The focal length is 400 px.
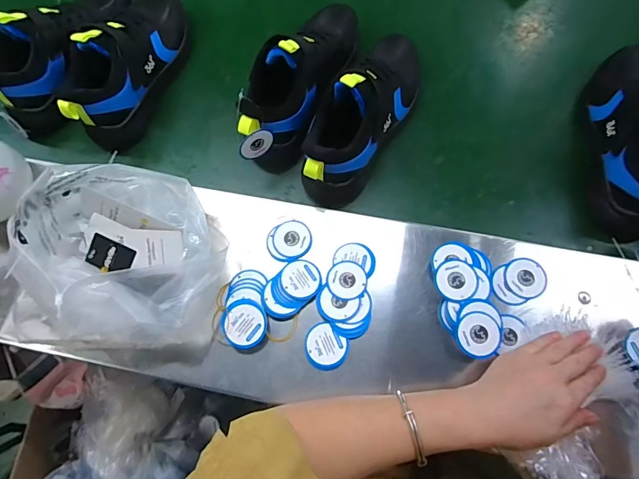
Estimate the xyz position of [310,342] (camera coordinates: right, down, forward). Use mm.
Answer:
(-9, 116, 460)

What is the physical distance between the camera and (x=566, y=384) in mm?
371

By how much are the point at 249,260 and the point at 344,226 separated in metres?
0.127

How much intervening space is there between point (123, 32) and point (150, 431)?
68.4 cm

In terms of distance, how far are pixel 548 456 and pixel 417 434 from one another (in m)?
0.145

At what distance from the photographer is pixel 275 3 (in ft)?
2.139

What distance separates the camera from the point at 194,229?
0.460 m

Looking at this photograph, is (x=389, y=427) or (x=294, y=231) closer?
(x=389, y=427)

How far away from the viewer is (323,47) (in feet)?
1.670

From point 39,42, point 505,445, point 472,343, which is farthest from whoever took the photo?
point 39,42

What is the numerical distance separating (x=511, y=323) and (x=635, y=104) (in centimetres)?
30.0

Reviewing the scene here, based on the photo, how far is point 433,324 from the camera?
0.456 meters

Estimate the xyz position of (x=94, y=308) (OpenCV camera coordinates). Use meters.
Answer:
(-0.231, 0.070, 0.422)

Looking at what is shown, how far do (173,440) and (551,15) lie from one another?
38.70 inches

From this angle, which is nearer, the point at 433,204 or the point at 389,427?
the point at 389,427

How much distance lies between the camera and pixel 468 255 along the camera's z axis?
0.462 meters

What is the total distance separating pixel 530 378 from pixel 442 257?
151 mm

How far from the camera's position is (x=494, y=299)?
456mm

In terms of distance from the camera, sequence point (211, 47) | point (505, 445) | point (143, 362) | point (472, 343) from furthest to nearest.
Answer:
1. point (211, 47)
2. point (143, 362)
3. point (472, 343)
4. point (505, 445)

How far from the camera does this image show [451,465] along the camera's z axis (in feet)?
1.533

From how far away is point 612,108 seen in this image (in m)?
0.488

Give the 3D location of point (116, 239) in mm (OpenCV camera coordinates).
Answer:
(-230, -1, 462)

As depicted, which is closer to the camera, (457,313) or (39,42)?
(457,313)
